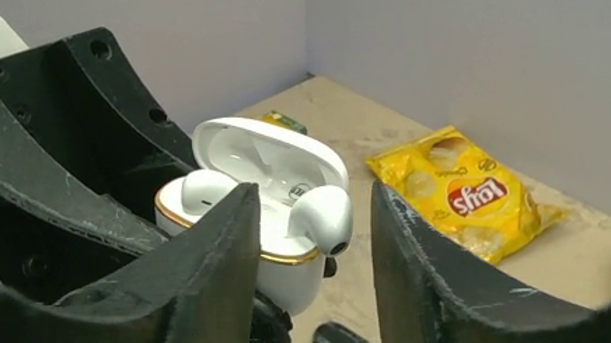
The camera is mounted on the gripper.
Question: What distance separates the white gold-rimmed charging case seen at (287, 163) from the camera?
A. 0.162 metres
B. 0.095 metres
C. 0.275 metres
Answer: A. 0.162 metres

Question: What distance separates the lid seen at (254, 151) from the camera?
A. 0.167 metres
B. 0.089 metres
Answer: A. 0.167 metres

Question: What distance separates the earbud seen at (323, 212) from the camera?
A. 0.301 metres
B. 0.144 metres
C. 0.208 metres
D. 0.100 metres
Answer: B. 0.144 metres

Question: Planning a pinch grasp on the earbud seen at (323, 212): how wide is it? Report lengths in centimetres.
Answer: 1.7 centimetres

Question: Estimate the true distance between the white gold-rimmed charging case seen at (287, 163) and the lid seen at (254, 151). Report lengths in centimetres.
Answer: 1.2 centimetres

